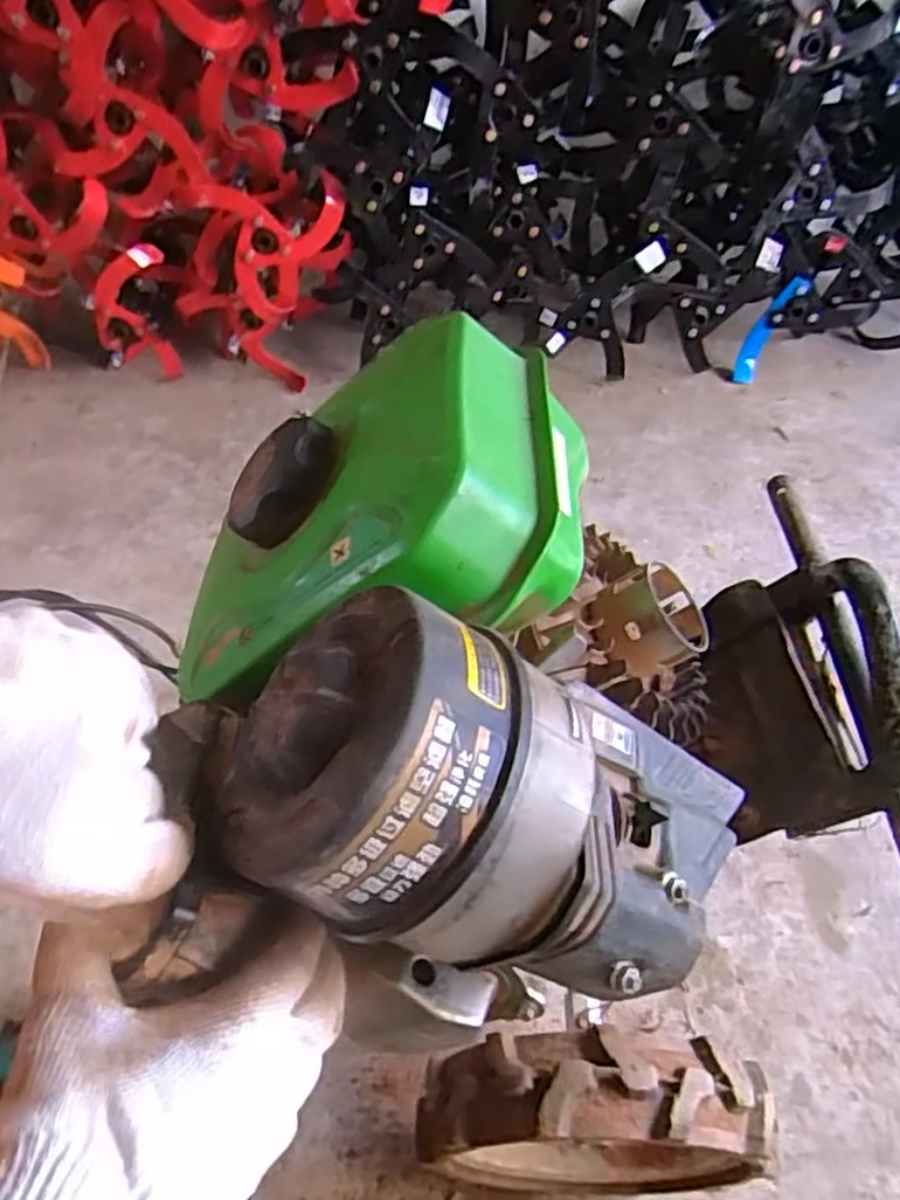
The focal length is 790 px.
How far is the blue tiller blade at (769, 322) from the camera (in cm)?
168.7
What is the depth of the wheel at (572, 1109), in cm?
73.1
